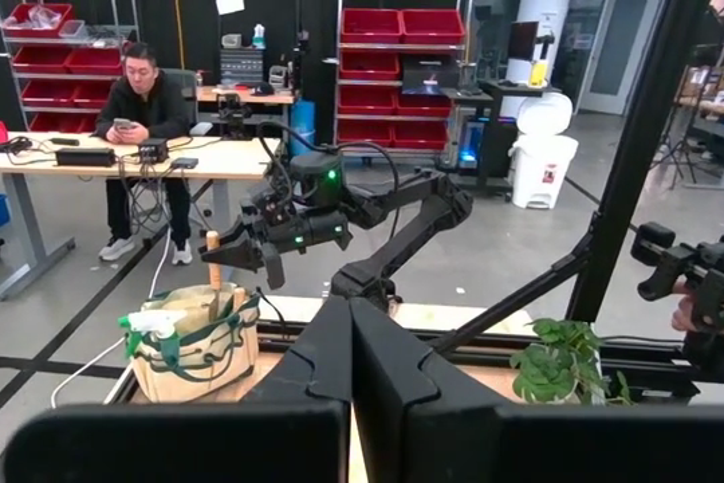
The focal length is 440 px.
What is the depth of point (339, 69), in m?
4.31
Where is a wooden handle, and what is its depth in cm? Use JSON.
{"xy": [215, 234], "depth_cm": 63.3}
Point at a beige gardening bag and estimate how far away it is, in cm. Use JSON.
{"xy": [188, 364], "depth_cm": 62.4}
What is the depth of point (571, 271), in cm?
67.9
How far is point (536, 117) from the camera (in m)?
3.52
